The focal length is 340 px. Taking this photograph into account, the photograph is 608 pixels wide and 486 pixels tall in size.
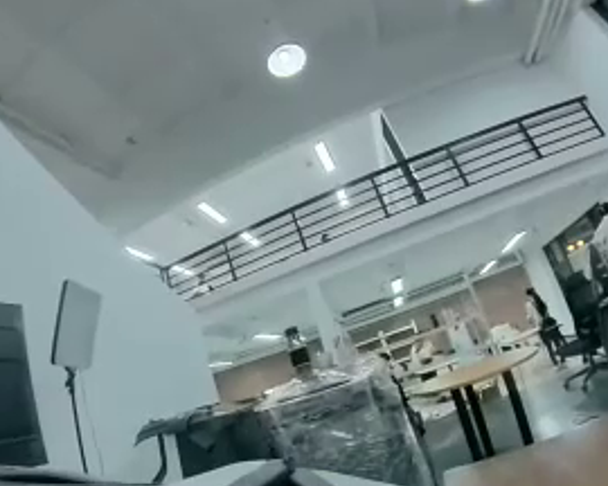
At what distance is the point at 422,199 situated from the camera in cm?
479.8

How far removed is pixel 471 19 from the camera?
4.786 metres

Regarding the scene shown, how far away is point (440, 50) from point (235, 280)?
16.365 feet

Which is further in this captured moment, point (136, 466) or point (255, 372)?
point (255, 372)

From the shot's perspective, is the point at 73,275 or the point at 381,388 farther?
the point at 73,275

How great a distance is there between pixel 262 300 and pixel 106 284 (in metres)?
3.001

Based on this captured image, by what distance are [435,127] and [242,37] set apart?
123.72 inches

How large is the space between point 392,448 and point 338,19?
5313 mm

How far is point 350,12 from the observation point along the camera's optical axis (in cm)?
452.8

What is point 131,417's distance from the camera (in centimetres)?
162.6

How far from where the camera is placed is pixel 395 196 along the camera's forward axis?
16.402ft

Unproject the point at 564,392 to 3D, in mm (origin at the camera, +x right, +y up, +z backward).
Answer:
(2679, -1420, -2774)

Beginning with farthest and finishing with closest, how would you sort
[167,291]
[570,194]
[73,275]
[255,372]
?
[255,372] → [570,194] → [167,291] → [73,275]

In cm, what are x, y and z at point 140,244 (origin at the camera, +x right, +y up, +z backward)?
(-367.5, 5.0, -727.7)

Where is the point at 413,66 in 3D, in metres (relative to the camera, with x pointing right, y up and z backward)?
(1.785, 2.953, -5.356)

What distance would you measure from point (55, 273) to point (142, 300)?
0.870 meters

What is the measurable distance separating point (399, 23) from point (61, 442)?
612.5cm

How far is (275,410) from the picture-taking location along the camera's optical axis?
1.152 meters

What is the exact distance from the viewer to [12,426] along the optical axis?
0.866 m

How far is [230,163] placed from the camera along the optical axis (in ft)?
20.564

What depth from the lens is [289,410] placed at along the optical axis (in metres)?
1.144

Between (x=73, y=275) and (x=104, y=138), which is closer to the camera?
(x=73, y=275)

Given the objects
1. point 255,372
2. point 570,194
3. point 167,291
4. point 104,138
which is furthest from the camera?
point 255,372
